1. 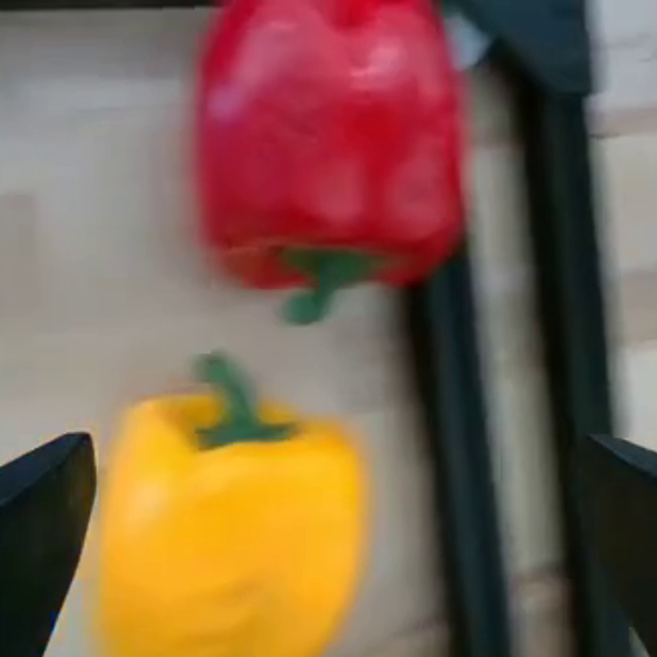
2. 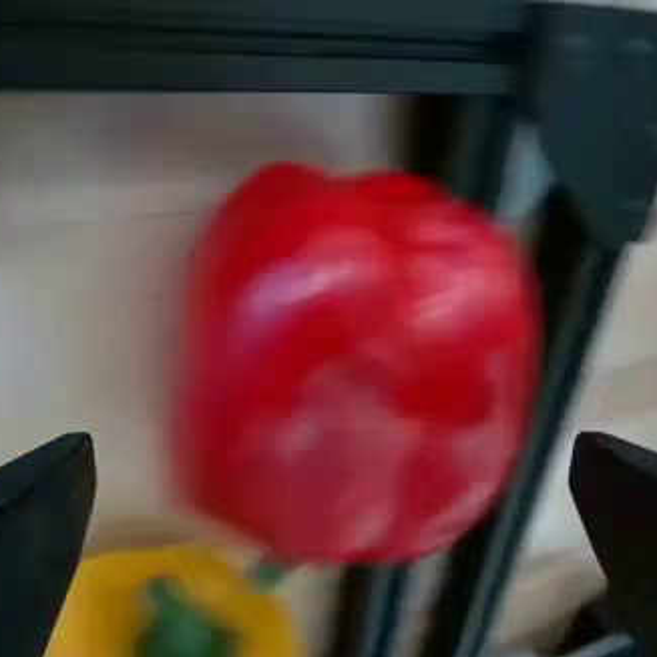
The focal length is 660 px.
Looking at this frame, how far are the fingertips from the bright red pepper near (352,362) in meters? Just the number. 0.022
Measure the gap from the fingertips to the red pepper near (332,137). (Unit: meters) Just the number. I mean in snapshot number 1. 0.095
